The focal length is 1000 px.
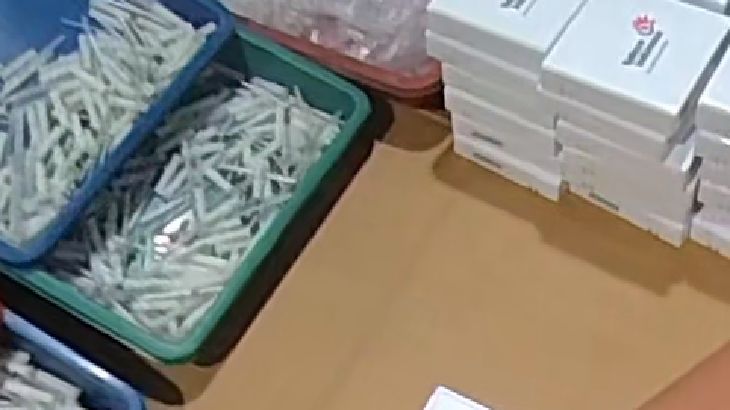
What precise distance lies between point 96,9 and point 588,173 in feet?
1.190

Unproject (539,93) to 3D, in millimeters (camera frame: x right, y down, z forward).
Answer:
(108, -69, 609)

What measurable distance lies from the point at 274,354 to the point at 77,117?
0.210 meters

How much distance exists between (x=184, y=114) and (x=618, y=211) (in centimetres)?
31.1

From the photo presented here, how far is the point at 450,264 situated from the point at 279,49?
0.658ft

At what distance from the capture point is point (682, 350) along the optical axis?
0.591 metres

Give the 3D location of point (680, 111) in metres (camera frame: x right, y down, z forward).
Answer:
(0.179, -0.053, 0.557)

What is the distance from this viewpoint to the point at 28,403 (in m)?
0.604

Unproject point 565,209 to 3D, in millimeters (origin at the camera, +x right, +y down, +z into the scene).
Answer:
(137, 3, 674)

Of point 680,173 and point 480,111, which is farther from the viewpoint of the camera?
point 480,111

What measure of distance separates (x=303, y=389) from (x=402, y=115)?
230 mm

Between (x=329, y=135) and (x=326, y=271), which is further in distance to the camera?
(x=329, y=135)

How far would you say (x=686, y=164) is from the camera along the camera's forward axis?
581mm

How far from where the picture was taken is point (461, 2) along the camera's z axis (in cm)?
61.3

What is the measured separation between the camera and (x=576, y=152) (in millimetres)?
629

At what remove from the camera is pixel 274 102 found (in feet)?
2.378

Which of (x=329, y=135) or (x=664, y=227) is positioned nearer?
(x=664, y=227)

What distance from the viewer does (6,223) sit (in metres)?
0.634

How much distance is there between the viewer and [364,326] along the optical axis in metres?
0.623

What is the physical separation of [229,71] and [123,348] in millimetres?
226

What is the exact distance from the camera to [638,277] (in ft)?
2.094
